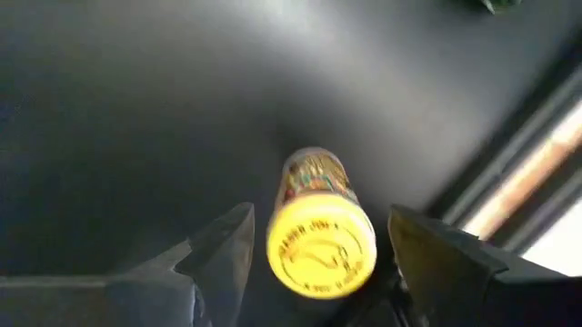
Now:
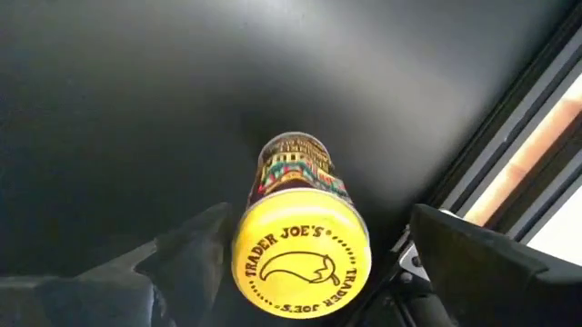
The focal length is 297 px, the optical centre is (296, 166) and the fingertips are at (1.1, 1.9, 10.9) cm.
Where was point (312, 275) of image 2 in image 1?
[330, 262]
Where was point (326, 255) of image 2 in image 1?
[342, 247]
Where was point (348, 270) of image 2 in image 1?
[357, 261]
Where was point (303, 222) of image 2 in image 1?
[325, 219]
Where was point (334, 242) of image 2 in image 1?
[347, 236]
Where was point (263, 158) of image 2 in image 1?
[290, 167]
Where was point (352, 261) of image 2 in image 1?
[360, 253]
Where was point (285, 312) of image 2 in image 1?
[305, 291]
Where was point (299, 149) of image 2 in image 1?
[319, 161]
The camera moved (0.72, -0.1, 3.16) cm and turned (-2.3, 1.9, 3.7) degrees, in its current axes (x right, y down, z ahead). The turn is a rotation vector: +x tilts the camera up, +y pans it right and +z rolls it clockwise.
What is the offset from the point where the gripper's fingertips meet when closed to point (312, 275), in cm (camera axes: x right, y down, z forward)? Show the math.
In image 1: (330, 262)
Lens distortion: small
Corrected for the turn = (330, 262) rotated by (2.3, -1.9, -3.7) degrees = (325, 247)
Shift in y = 247 - 275 = -28 px
Pixels from centre = 247 - 166 = 81 px
Depth = (focal length · move down - pixels from centre · move ahead) / shift = (297 · (-0.1) - 81 · 3.16) / (-28) = (-29.7 - 255.96) / (-28) = -285.66 / (-28) = 10.2 cm
Right of the camera = (x - centre x) · depth / focal length = (312 - 296) · 10.2 / 297 = 0.5 cm
Down from the camera = (y - centre y) · depth / focal length = (275 - 166) · 10.2 / 297 = 3.7 cm
Offset = (right, down, depth) - fingertips = (0.5, 3.7, 10.2) - (1.1, 1.9, 10.9) = (-0.6, 1.8, -0.7) cm
Would closing now pinch that exact spot? maybe
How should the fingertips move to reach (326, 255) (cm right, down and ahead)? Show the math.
In image 1: (342, 247)
Lens distortion: small
Corrected for the turn = (342, 247) rotated by (2.3, -1.9, -3.7) degrees = (336, 231)
Shift in y = 231 - 255 = -24 px
Pixels from centre = 231 - 166 = 65 px
Depth = (focal length · move down - pixels from centre · move ahead) / shift = (297 · (-0.1) - 65 · 3.16) / (-24) = (-29.7 - 205.4) / (-24) = -235.1 / (-24) = 9.8 cm
Right of the camera = (x - centre x) · depth / focal length = (326 - 296) · 9.8 / 297 = 1.0 cm
Down from the camera = (y - centre y) · depth / focal length = (255 - 166) · 9.8 / 297 = 2.9 cm
Offset = (right, down, depth) - fingertips = (1.0, 2.9, 9.8) - (1.1, 1.9, 10.9) = (-0.1, 1.0, -1.1) cm
Would closing now pinch that exact spot? yes
